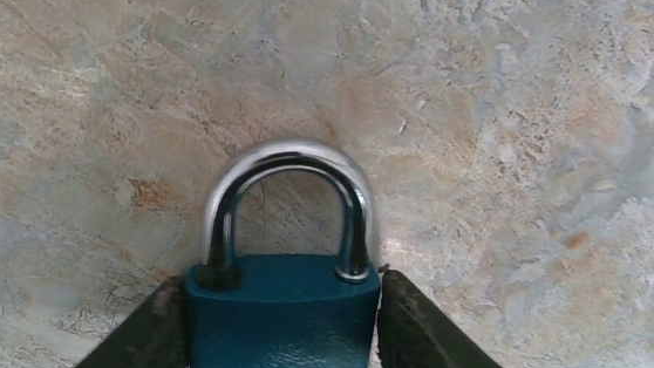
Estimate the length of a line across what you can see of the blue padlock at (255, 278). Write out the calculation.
Physical span ≈ 3.7 cm
Endpoints: (186, 278), (377, 278)
Span in the image = 377 − 186 = 191 px
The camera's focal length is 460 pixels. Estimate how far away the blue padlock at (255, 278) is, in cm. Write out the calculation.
Depth = focal length × physical span / span in the image = 460 × 3.7 / 191 = 8.9 cm
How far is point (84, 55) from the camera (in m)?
0.077
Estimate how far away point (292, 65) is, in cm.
8.2
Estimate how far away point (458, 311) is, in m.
0.106
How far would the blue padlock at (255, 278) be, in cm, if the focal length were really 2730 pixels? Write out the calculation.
Depth = focal length × physical span / span in the image = 2730 × 3.7 / 191 = 52.9 cm
